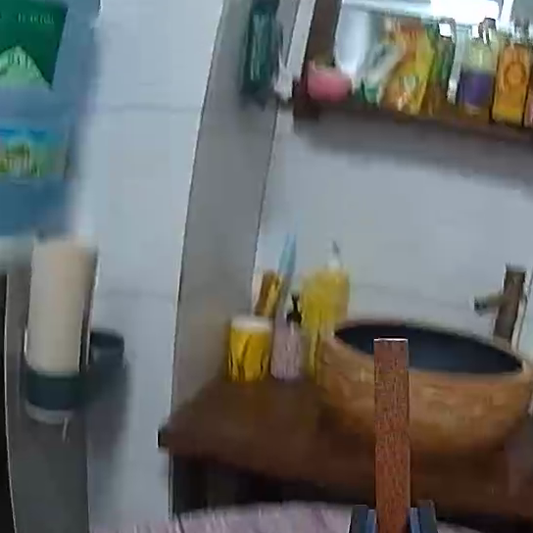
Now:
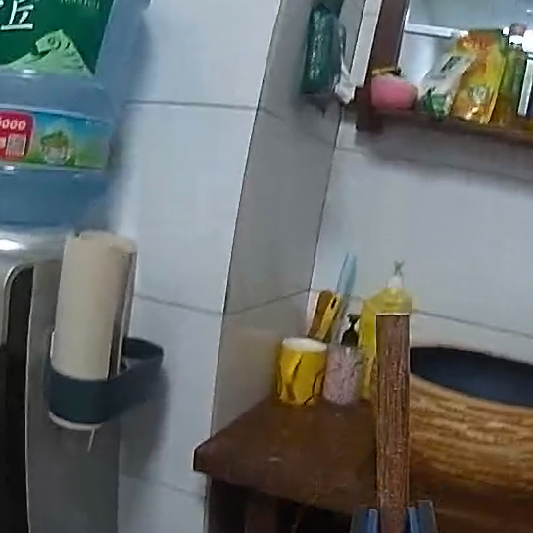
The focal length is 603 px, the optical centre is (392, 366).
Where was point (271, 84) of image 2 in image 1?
[215, 85]
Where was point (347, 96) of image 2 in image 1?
[285, 93]
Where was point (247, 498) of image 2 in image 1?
[207, 470]
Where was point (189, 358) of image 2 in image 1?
[147, 344]
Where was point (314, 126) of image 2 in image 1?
[255, 120]
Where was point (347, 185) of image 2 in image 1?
[286, 172]
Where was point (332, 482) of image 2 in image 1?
[283, 452]
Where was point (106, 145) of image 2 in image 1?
[63, 151]
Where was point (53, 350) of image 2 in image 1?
[27, 349]
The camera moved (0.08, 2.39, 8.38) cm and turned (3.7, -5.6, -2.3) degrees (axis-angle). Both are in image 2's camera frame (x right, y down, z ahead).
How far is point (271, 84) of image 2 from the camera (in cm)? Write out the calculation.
Match in image 1: (215, 85)
Lens distortion: too large to triangulate
Depth by eye ≈ 78.5 cm
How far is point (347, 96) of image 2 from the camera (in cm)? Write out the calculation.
Match in image 1: (285, 93)
Lens distortion: too large to triangulate
Depth by eye ≈ 88.5 cm
